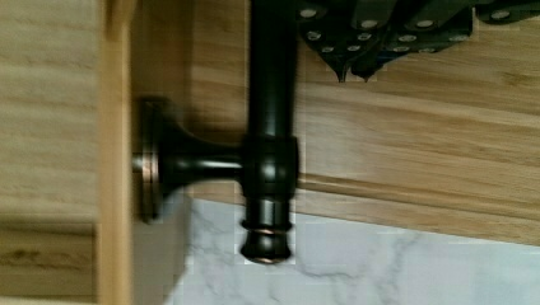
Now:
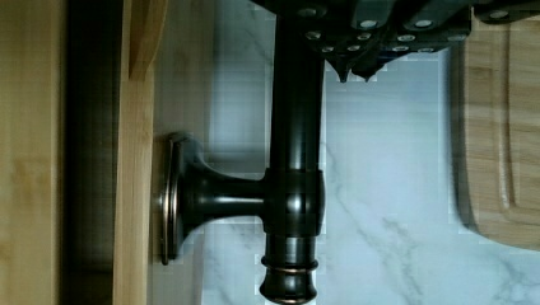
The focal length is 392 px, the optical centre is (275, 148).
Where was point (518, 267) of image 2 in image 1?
[210, 215]
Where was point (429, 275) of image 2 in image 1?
hidden
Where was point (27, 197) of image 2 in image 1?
out of view
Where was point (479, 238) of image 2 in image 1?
hidden
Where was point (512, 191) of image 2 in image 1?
hidden
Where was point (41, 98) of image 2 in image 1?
out of view
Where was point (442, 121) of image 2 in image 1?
hidden
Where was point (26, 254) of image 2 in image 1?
out of view
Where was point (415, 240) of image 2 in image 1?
hidden
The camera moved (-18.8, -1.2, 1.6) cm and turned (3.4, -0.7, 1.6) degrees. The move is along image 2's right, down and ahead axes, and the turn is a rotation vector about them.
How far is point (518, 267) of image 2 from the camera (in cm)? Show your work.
Same point in image 1: (210, 215)
Lens distortion: small
With the camera's turn undone = (210, 215) rotated by (-3.4, 0.7, -1.6) degrees = (216, 241)
Shift in x = 216 − 518 = -302 px
Pixels from centre = 216 − 275 = -59 px
Depth = (focal length × move right − pixels from centre × move ahead) / shift = (392 × (-18.8) − (-59) × 1.6) / (-302) = (-7369.6 − (-94.4)) / (-302) = -7275.2 / (-302) = 24.1 cm
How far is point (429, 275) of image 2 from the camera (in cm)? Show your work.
Same point in image 1: hidden, so can't triangulate
Depth by eye ≈ 24.6 cm
